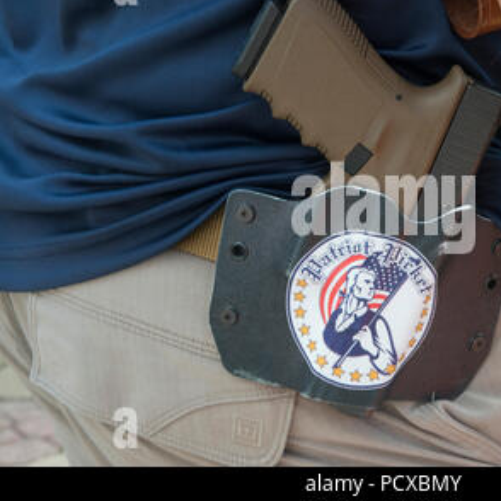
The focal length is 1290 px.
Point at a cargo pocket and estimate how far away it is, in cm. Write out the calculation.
Position in the image: (155, 365)
Edge pixels: (40, 293), (282, 450)
Span in pixels = √((282 − 40)² + (450 − 293)²) = 288 px
Actual span ≈ 13.7 cm
Distance from the camera = focal length × actual span ÷ span in pixels = 1290 × 13.7 ÷ 288 = 61.4 cm
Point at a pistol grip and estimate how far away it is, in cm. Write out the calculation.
Position in the image: (345, 89)
Edge pixels: (254, 26), (437, 152)
Span in pixels = √((437 − 254)² + (152 − 26)²) = 222 px
Actual span ≈ 10.3 cm
Distance from the camera = focal length × actual span ÷ span in pixels = 1290 × 10.3 ÷ 222 = 59.9 cm
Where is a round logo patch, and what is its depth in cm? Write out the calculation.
Position in the image: (360, 307)
Edge pixels: (331, 382), (389, 237)
Span in pixels = √((389 − 331)² + (382 − 237)²) = 156 px
Actual span ≈ 7.2 cm
Distance from the camera = focal length × actual span ÷ span in pixels = 1290 × 7.2 ÷ 156 = 59.5 cm
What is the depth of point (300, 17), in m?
0.586
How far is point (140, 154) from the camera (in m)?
0.602
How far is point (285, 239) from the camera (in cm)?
59.5
